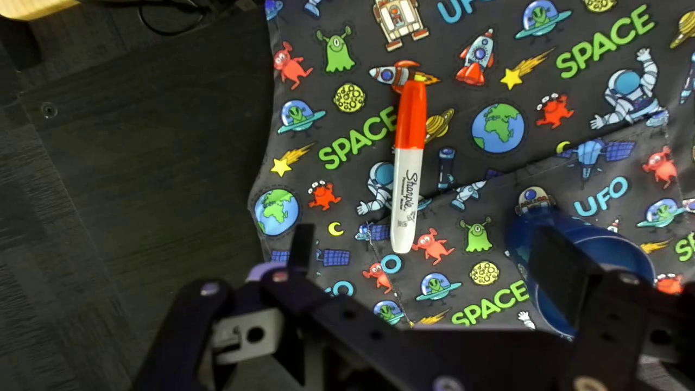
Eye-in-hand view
how wide would u say the pen at (411,121) is
[cm]
2.1 cm.

What's the biggest dimension of the pen at (411,121)?
A. 13.7 cm B. 29.0 cm C. 61.3 cm D. 129.6 cm
A

From the camera, how far is the pen at (411,121)?
A. 43.3 cm B. 29.8 cm
B

